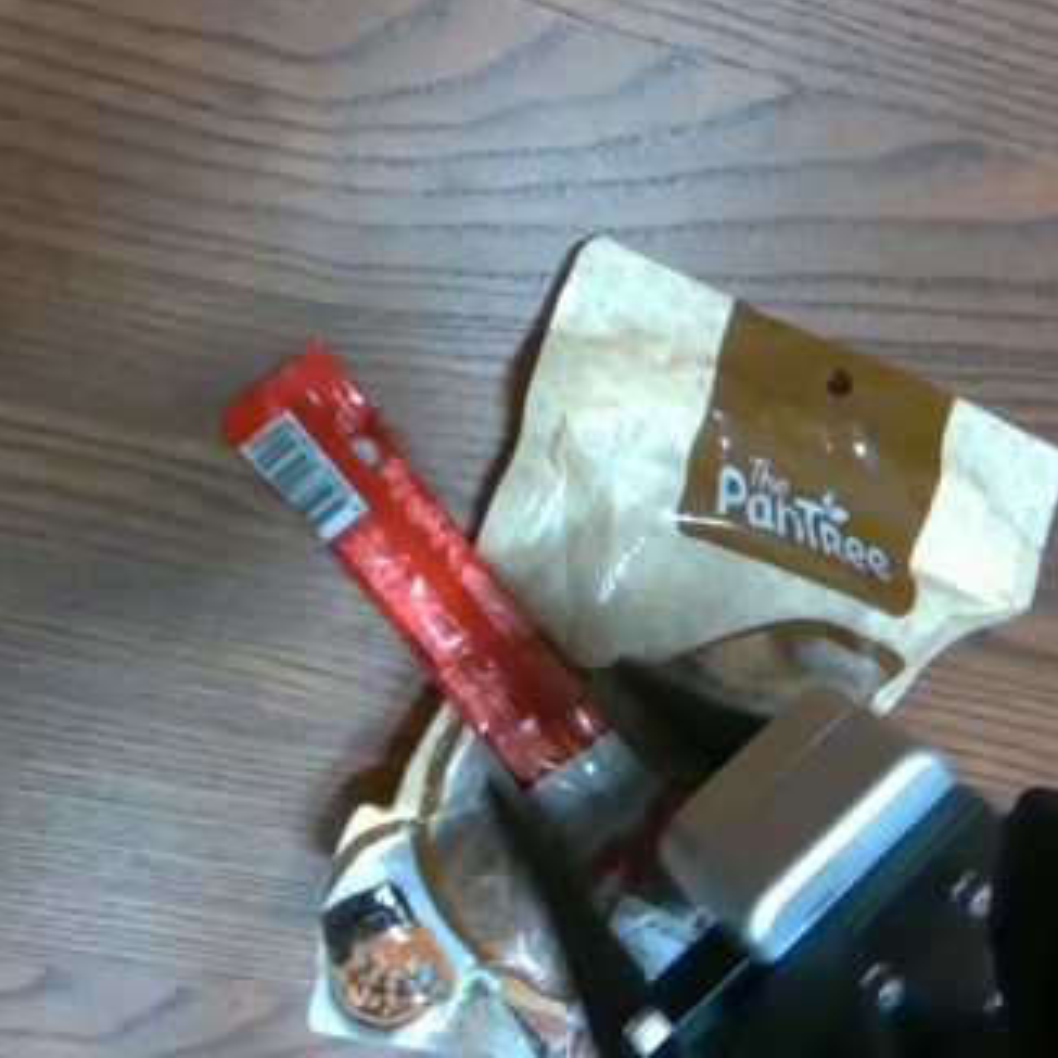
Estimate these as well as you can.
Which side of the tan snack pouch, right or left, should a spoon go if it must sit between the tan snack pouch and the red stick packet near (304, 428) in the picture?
left

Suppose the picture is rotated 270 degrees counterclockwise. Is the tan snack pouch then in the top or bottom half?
bottom

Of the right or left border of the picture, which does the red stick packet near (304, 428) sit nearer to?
left

